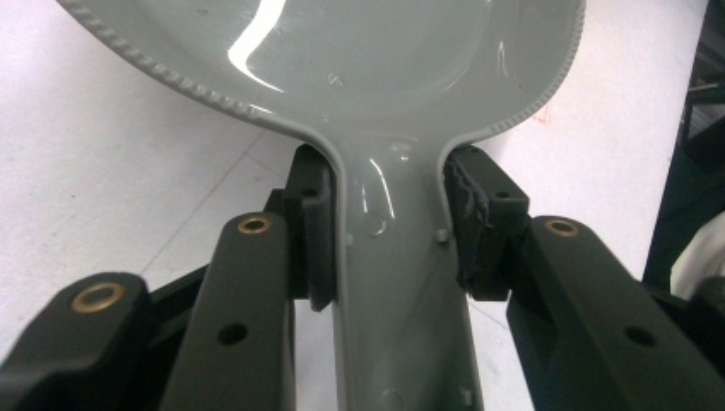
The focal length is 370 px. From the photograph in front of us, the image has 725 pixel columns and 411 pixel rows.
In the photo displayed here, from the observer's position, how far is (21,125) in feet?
0.455

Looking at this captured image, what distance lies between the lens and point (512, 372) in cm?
15.9

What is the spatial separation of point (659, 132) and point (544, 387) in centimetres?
23.3

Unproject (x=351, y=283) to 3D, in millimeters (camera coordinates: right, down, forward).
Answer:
(-3, 18, 87)

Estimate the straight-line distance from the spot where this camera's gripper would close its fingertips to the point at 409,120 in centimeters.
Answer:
2.5

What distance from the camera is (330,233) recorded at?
84 millimetres

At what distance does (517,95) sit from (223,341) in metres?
0.112

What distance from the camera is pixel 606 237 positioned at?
7.59 inches

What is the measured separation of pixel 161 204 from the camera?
0.469 ft

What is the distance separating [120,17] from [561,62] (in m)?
0.131

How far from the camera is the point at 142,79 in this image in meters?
0.156

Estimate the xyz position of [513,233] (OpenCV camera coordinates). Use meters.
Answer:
(0.033, 0.006, 0.081)

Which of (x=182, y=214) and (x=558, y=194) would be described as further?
(x=558, y=194)

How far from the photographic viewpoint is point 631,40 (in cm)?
25.0

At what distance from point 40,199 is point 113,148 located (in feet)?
0.099

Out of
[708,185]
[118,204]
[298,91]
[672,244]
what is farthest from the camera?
[708,185]

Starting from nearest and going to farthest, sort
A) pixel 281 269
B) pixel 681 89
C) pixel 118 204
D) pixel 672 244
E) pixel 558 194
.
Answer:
pixel 281 269 → pixel 118 204 → pixel 558 194 → pixel 681 89 → pixel 672 244

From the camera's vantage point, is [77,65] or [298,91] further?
[77,65]

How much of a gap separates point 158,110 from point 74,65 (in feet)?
0.122

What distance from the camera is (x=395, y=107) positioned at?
12.2cm

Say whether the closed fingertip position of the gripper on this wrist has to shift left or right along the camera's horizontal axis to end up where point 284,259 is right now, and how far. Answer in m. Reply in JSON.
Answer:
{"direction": "left", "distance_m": 0.019}

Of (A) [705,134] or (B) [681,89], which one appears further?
(A) [705,134]

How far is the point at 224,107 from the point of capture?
0.085m

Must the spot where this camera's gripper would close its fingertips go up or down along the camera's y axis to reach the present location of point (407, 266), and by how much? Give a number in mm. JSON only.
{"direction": "down", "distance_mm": 19}

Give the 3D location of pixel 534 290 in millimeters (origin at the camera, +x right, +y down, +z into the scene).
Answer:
(34, 17, 74)

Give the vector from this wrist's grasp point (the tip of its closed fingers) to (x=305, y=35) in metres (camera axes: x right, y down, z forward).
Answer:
(-0.023, -0.050, 0.011)

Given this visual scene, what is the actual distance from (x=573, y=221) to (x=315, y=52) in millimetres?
89
